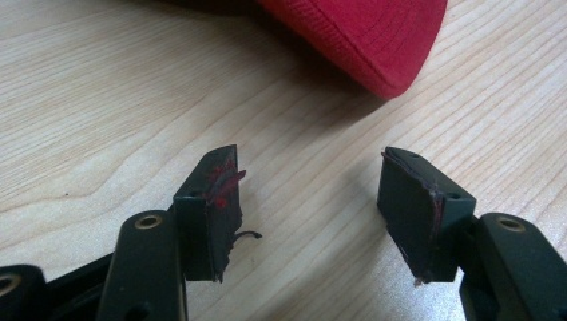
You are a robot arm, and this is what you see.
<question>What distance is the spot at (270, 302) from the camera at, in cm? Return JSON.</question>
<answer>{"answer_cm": 9.3}</answer>
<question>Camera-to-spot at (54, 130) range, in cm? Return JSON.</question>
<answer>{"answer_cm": 11.9}</answer>
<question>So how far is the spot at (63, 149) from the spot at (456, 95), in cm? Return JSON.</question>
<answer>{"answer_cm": 16.9}</answer>
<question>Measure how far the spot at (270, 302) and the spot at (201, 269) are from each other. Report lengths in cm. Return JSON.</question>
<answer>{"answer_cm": 3.2}</answer>
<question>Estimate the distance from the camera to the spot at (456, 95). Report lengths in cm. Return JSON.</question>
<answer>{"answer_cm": 13.1}</answer>
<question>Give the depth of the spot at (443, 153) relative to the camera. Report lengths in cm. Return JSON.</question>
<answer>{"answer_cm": 11.8}</answer>
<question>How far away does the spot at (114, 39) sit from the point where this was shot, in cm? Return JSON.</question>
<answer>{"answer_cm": 14.3}</answer>
